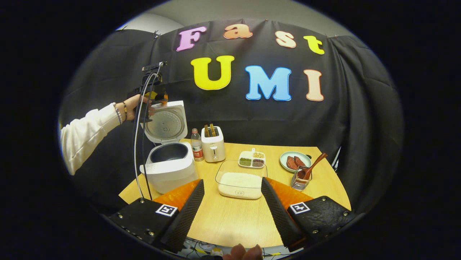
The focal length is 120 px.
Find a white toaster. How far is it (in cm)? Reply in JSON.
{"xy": [213, 142], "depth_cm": 59.2}
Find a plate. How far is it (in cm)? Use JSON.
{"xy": [292, 154], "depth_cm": 66.1}
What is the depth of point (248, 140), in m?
0.919
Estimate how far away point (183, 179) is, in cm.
35.4
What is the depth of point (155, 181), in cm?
31.4
